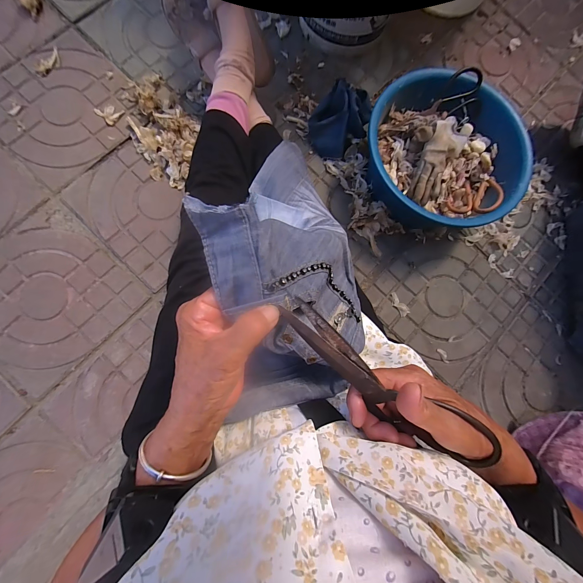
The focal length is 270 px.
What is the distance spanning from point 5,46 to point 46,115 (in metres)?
0.20

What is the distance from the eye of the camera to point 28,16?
62.9 centimetres

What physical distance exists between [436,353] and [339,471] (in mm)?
514

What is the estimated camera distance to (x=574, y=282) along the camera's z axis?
605 mm

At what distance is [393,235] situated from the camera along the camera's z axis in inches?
24.86

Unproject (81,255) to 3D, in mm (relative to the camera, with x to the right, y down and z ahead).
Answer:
(-449, -78, 576)

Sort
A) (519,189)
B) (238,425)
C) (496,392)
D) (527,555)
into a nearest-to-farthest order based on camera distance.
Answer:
(527,555) → (238,425) → (519,189) → (496,392)

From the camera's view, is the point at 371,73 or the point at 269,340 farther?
the point at 371,73

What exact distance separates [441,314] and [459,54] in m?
0.70

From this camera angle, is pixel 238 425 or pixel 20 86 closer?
pixel 238 425

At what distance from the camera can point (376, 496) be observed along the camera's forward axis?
0.17 meters

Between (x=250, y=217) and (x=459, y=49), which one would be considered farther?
(x=459, y=49)

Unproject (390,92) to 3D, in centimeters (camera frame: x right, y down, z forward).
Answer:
(19.8, -39.9, 54.1)

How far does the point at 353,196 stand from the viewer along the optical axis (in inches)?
23.77

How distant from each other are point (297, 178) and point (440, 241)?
15.32 inches

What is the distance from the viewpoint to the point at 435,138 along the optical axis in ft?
1.72

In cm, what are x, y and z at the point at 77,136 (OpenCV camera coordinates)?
(-48.4, -35.1, 61.1)

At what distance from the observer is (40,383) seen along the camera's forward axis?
54.7 centimetres

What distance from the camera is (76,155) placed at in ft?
2.00

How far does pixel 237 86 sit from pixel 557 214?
793 millimetres

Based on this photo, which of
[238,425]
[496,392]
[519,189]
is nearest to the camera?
[238,425]

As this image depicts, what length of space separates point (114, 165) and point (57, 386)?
1.606 feet

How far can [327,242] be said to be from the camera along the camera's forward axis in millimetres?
256
